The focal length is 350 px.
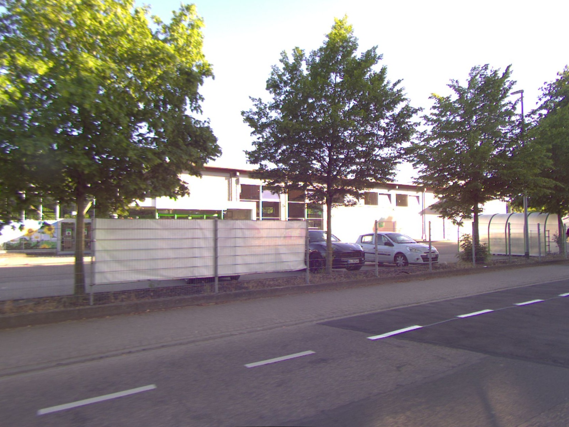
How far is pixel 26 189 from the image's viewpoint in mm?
7099

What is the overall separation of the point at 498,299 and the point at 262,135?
709 cm

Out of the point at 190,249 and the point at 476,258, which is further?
the point at 476,258

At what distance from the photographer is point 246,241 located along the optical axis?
8.33 meters

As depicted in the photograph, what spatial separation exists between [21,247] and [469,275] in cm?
2567

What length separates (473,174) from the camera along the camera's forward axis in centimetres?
1288

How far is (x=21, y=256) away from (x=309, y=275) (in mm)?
18556

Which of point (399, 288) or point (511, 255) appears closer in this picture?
point (399, 288)

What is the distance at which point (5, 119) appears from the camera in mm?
5619

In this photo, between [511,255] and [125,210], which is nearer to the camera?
[125,210]

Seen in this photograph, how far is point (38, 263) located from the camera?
1626 cm

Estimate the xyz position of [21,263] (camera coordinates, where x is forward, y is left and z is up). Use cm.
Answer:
(1582, 1211, -222)

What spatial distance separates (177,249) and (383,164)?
18.7 feet

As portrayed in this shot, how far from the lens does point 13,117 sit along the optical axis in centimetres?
577

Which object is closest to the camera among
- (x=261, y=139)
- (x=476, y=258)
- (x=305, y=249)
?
(x=305, y=249)

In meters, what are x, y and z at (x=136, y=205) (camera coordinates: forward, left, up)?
(8.21, 3.51, 0.19)

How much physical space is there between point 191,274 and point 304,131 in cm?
455

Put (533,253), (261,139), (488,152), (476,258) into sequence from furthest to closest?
(533,253)
(476,258)
(488,152)
(261,139)

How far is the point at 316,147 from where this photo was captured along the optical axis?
12.0 metres

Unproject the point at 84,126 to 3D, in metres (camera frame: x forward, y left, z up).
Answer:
(6.86, 3.96, 1.66)

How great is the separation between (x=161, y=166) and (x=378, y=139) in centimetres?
581

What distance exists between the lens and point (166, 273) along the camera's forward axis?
7297 mm

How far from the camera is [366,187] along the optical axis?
12.1 m
